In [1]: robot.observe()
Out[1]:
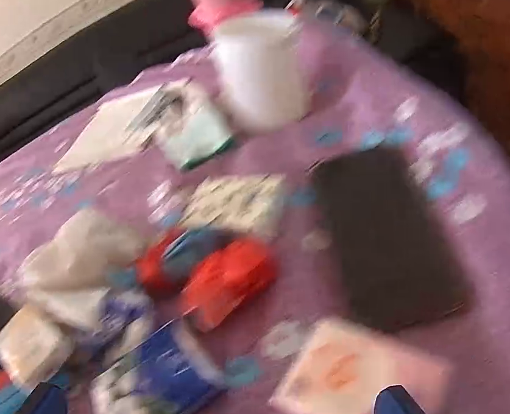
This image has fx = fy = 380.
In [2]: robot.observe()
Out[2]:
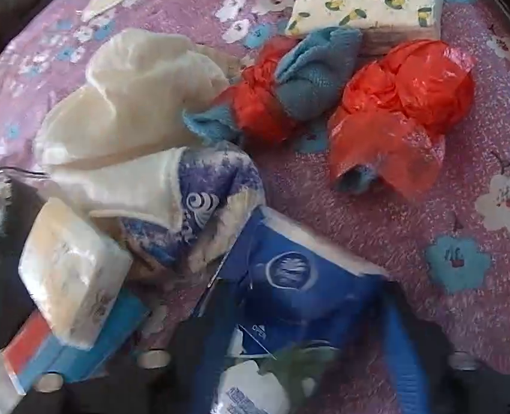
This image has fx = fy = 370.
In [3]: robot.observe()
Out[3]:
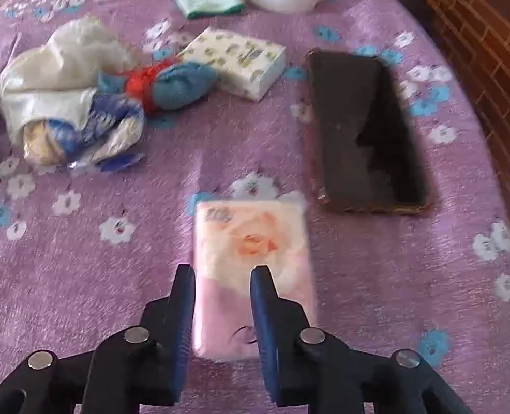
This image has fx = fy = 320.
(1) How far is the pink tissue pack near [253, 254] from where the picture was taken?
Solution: 14.5 cm.
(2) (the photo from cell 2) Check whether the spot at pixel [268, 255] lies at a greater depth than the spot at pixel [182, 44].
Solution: No.
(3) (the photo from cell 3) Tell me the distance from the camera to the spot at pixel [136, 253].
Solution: 16.5 cm.
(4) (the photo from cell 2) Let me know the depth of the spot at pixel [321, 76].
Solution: 14.4 cm.
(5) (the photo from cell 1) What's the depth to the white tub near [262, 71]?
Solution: 33.1 cm.
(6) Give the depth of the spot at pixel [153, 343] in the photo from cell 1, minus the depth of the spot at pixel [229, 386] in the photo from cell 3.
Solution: 7.1 cm.
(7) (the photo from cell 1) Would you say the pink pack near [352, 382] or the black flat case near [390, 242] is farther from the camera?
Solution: The black flat case.
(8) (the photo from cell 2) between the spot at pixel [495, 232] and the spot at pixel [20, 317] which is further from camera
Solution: The spot at pixel [20, 317].
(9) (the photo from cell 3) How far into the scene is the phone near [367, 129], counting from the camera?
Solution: 21.0 cm.
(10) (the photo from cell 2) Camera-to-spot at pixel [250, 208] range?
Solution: 13.8 cm.
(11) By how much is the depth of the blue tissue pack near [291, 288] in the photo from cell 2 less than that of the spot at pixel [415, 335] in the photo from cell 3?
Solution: 3.9 cm.
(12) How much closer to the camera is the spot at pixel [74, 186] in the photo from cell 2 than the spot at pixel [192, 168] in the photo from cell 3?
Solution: 3.4 cm.
